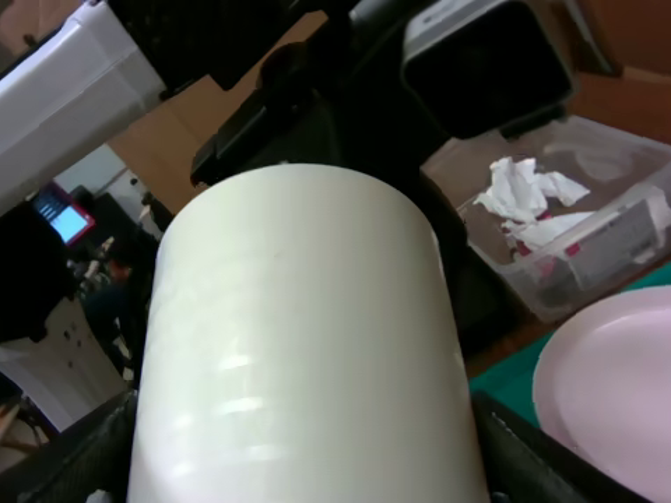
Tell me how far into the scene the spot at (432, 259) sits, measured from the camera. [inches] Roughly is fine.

4 in

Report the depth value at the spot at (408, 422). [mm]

69 mm

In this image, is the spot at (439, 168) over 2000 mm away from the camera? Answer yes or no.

No

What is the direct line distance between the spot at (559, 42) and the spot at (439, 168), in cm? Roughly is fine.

57 cm

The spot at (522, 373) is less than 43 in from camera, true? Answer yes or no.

Yes

